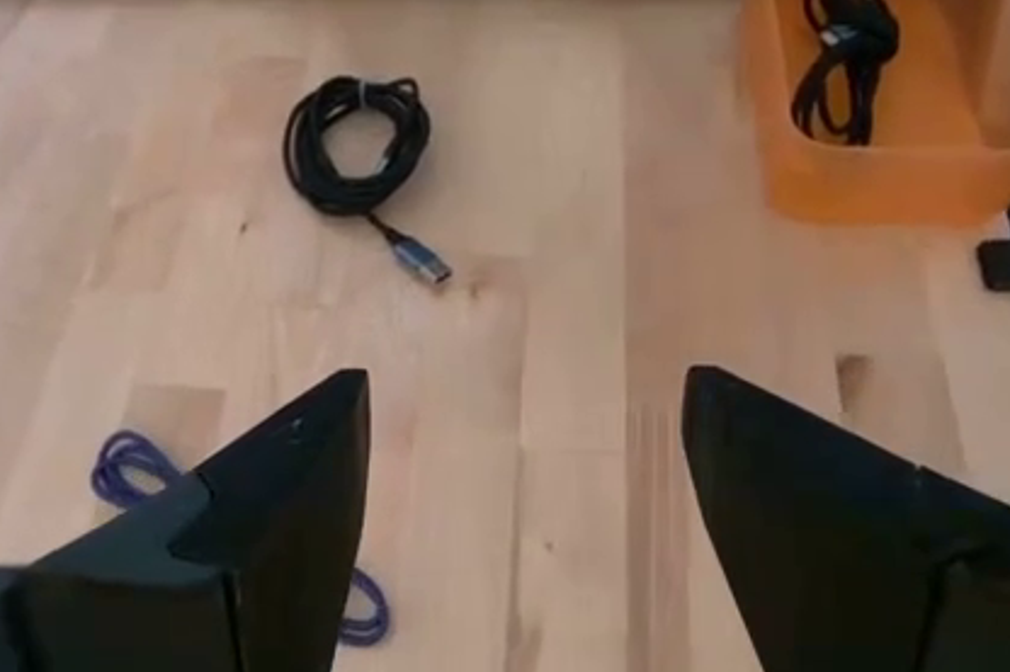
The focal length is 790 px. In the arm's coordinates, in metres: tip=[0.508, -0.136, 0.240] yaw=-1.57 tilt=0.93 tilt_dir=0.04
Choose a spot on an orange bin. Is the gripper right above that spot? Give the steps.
Orange bin: at (986, 120)
Where the gripper would land: (514, 649)
Offset right in the image ≈ 0.253 m
Offset up in the image ≈ 0.241 m
Image right, in the arm's axes = (cos(yaw), sin(yaw)) = (cos(-1.57), sin(-1.57)) = (0.001, -1.000)
Image up, in the arm's axes = (-sin(yaw), cos(yaw)) = (1.000, 0.001)
Move = offset right × image right + offset up × image up = 0.253 × (0.001, -1.000) + 0.241 × (1.000, 0.001) = (0.241, -0.253) m
New position = tip + move = (0.508, -0.136) + (0.241, -0.253) = (0.749, -0.389) m
Length of the move = √(0.241² + (-0.253)²) = 0.349 m
Lined up (within 0.02 m)? 0.349 ≥ 0.02, so no
